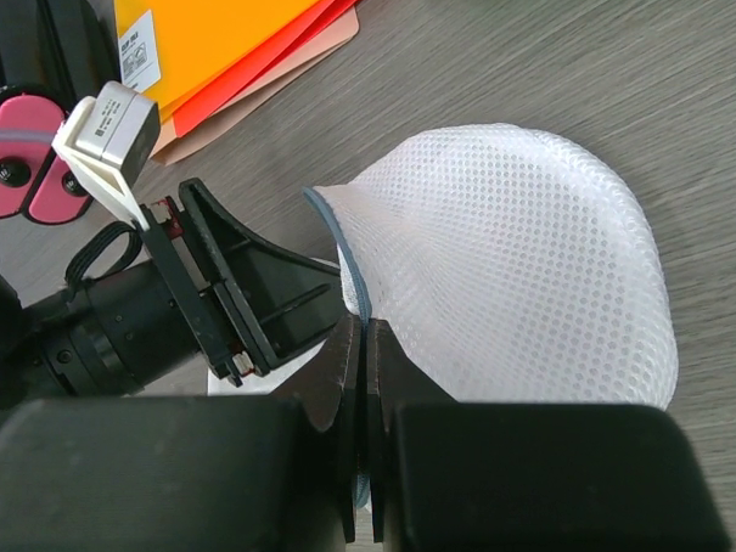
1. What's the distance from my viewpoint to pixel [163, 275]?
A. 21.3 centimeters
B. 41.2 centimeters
A.
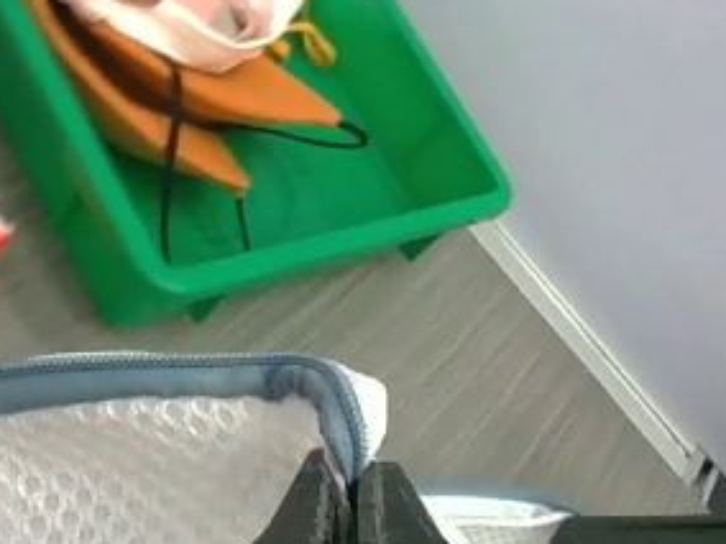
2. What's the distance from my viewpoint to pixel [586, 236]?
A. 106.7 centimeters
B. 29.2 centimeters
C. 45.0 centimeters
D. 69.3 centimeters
D.
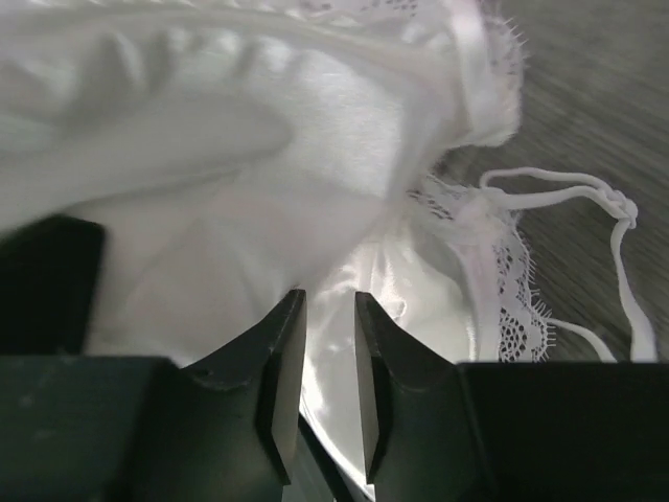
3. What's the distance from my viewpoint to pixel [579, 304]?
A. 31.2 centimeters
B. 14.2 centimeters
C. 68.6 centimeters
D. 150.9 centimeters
B.
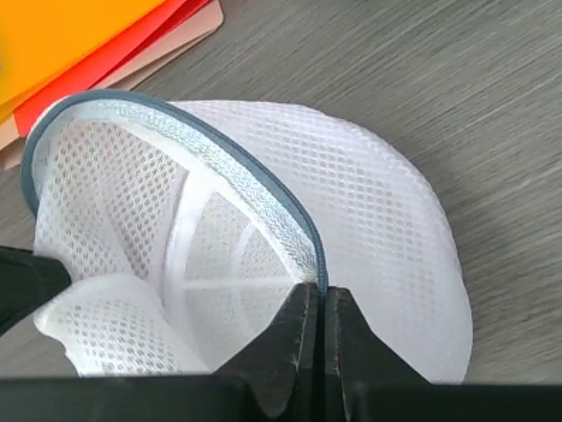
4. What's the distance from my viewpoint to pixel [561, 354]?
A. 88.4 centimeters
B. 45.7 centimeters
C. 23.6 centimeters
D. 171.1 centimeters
C.
